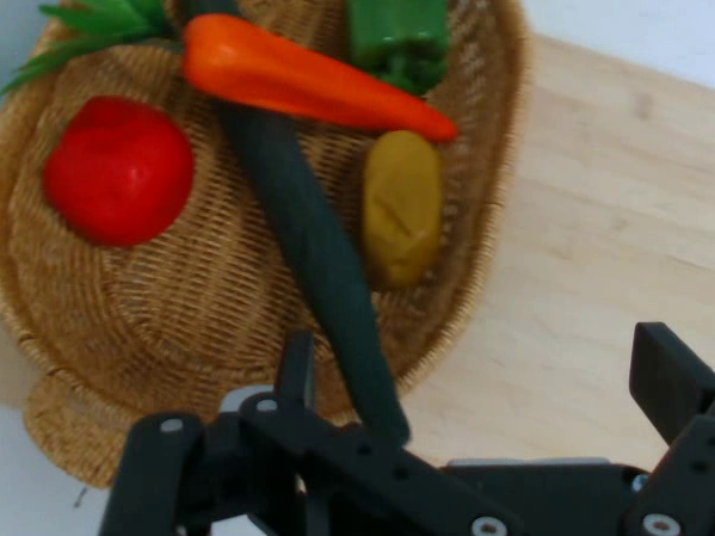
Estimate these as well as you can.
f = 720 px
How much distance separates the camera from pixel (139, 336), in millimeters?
Estimated at 407 mm.
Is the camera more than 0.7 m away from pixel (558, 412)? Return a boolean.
False
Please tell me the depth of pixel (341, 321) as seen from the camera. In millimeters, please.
341 mm or so.
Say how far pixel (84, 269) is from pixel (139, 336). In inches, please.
They're about 2 in apart.
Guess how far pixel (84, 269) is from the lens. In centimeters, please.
42 cm or so.
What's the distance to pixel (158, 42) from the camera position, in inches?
It's 17 in away.
